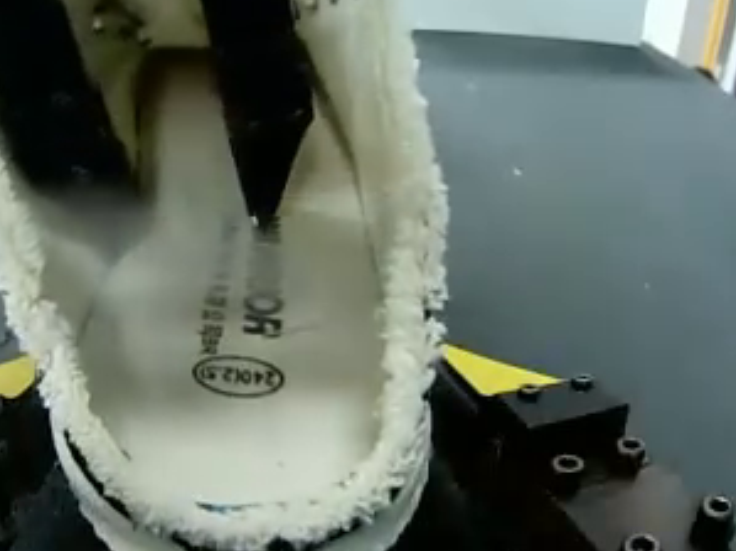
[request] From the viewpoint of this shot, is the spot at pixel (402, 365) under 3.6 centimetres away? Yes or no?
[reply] no
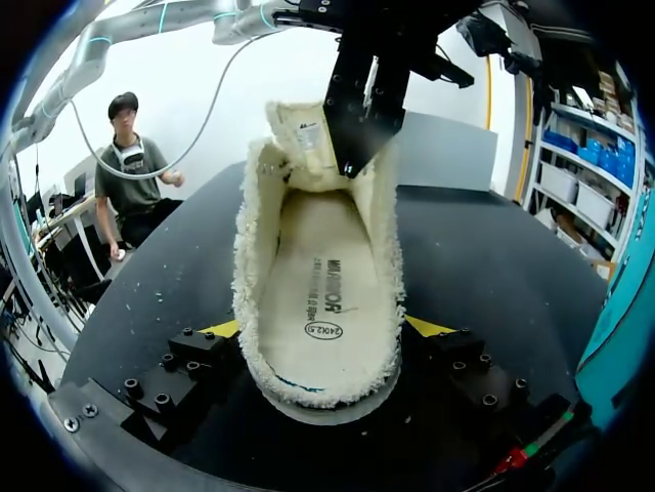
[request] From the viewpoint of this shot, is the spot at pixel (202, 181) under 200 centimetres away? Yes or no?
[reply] yes
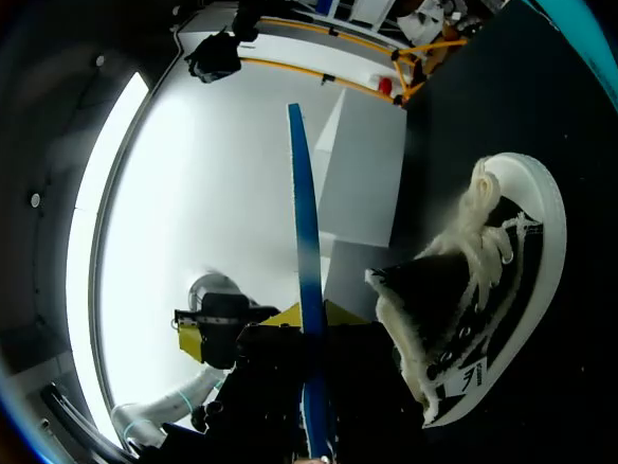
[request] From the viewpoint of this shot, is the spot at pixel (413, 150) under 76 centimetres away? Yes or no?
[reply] yes
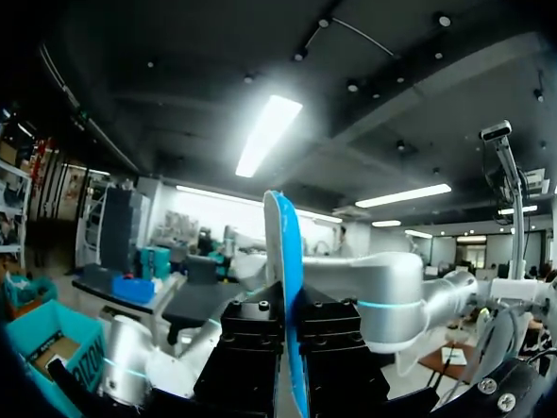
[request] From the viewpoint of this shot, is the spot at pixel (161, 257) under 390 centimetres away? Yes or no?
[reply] yes
